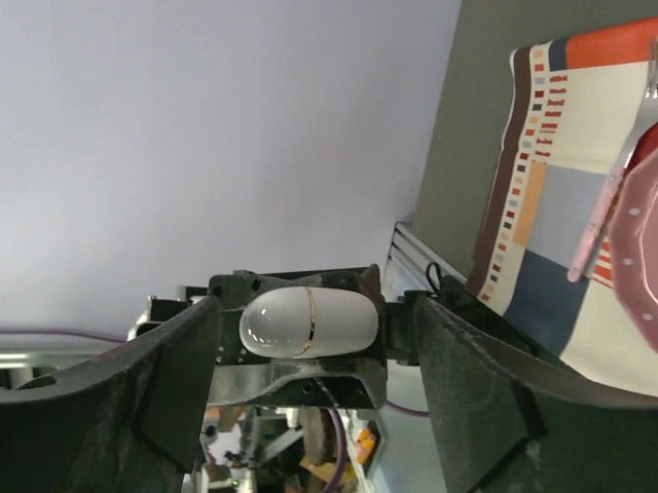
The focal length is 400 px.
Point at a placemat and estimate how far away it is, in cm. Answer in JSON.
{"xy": [579, 84], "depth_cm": 40.0}
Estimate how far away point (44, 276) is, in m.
0.675
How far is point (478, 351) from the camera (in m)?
0.093
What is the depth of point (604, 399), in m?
0.061
